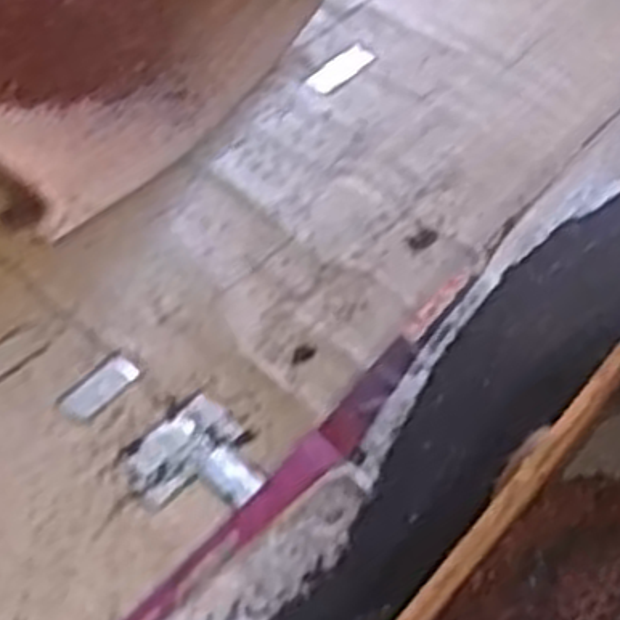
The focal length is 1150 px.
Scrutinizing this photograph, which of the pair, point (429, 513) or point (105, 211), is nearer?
point (429, 513)

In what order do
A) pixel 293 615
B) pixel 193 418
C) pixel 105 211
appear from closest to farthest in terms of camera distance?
1. pixel 293 615
2. pixel 193 418
3. pixel 105 211

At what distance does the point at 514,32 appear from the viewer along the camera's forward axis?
6.135 feet

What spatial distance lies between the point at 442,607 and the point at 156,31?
105.3 centimetres

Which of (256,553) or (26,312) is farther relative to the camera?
(26,312)

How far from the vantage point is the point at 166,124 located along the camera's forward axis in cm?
177.5

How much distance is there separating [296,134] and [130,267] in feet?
1.124

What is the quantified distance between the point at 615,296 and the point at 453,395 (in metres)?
0.265

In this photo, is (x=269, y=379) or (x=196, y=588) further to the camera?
(x=269, y=379)

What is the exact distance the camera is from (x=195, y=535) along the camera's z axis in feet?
4.671

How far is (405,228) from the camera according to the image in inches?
65.56

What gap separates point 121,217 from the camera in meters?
1.684

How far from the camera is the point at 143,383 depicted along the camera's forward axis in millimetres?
1546

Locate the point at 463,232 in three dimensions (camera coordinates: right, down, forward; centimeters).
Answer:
(22.3, -11.3, 165.6)

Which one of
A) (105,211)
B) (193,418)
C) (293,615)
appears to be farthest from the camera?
(105,211)

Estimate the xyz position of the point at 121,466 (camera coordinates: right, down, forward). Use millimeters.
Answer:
(-234, 192, 1478)

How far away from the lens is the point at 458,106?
5.888ft

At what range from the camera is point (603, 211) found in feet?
5.443

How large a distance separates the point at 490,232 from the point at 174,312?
0.463 meters

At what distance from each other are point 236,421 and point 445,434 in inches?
10.54

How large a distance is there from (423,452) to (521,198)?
0.432m

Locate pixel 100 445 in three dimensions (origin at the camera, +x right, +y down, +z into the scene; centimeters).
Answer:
(-26.3, 16.9, 149.8)

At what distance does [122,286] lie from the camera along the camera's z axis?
162.9cm
